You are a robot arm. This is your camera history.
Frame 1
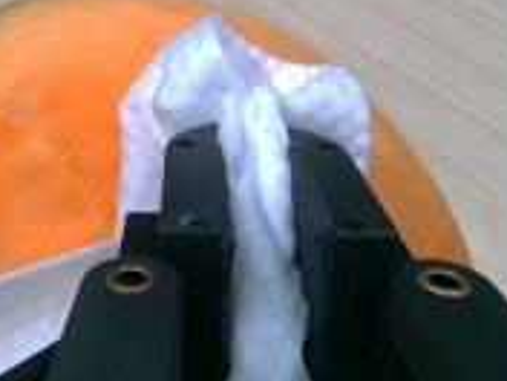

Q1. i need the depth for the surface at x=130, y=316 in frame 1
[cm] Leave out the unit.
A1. 6.2

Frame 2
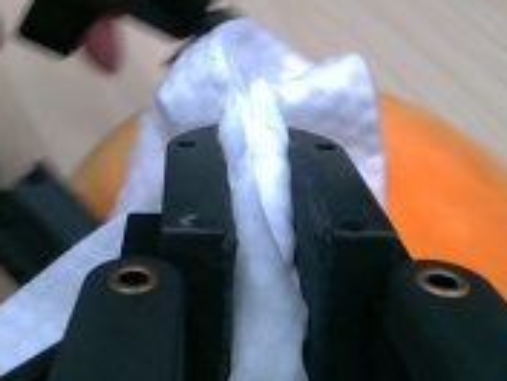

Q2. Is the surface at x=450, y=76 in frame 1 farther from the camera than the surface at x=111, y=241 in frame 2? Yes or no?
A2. Yes.

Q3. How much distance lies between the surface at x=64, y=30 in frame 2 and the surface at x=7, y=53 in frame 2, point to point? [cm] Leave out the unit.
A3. 13.0

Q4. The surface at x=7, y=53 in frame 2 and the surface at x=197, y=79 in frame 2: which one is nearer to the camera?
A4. surface at x=197, y=79 in frame 2

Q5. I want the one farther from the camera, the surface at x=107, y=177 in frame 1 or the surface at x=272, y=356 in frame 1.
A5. surface at x=107, y=177 in frame 1

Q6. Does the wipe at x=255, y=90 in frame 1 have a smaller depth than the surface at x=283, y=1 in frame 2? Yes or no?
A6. Yes.

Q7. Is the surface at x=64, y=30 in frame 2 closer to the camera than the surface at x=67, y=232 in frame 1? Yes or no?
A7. No.

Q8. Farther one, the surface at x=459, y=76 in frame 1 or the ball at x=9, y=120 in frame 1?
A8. surface at x=459, y=76 in frame 1

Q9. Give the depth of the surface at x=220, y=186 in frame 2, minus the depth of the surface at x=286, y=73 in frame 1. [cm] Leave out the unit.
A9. -3.7

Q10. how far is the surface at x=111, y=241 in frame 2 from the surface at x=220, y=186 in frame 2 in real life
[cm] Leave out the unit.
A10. 2.2

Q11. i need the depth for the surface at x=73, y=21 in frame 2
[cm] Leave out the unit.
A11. 17.4

